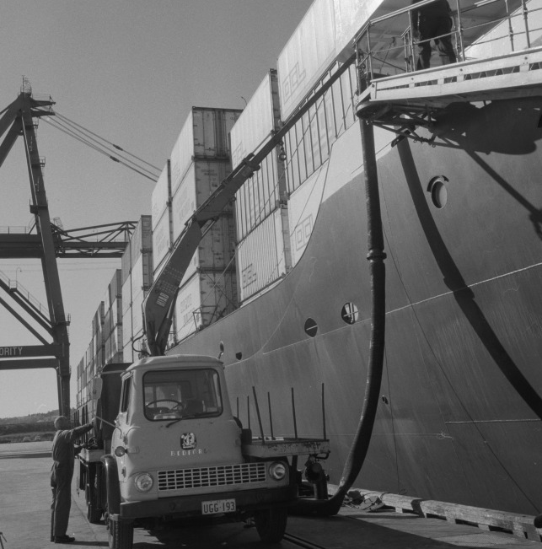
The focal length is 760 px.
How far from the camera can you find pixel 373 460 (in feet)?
35.7

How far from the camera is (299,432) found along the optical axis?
13.3 metres

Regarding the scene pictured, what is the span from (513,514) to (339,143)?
5.65m

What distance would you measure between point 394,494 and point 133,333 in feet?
60.1

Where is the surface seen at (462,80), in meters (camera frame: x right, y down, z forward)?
(1.81, -1.84, 7.14)

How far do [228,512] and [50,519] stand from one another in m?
3.84

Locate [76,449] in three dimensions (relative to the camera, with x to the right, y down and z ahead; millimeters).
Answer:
(-2870, 2574, 11334)

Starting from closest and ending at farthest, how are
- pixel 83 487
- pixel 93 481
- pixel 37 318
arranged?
pixel 93 481
pixel 83 487
pixel 37 318

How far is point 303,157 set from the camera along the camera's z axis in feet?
43.7

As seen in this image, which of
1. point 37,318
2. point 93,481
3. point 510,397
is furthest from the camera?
point 37,318

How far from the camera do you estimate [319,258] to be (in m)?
11.2

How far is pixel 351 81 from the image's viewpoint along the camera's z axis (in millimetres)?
11002

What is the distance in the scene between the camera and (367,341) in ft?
33.0

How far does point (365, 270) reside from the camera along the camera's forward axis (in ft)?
32.7

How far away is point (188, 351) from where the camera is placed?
20105 mm

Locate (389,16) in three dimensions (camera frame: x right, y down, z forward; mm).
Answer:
(1256, -2727, 7933)

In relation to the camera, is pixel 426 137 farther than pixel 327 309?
No

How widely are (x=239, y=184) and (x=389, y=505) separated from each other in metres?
7.01

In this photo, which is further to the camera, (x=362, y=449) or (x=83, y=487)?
(x=83, y=487)

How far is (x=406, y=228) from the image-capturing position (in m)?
9.07

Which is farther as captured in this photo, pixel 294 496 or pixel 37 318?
pixel 37 318

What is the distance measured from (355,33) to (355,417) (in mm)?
5572

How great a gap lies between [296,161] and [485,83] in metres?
7.11
